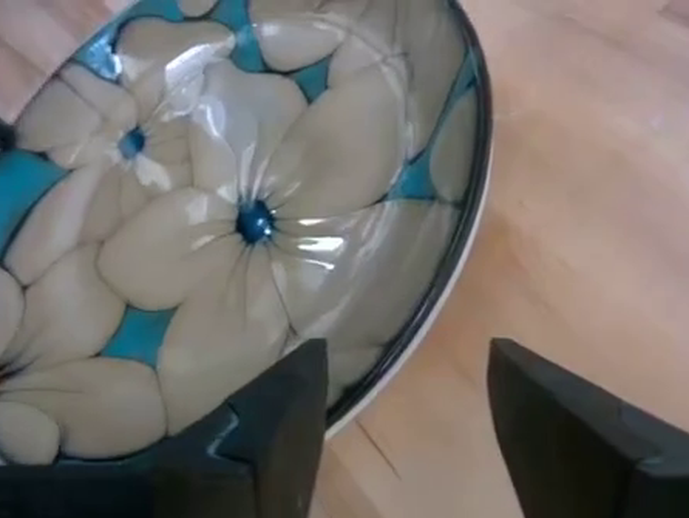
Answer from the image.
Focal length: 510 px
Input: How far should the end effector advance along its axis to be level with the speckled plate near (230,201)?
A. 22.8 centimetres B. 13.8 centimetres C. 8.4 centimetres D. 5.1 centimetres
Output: C. 8.4 centimetres
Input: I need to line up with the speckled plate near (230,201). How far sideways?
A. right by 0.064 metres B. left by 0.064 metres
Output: B. left by 0.064 metres
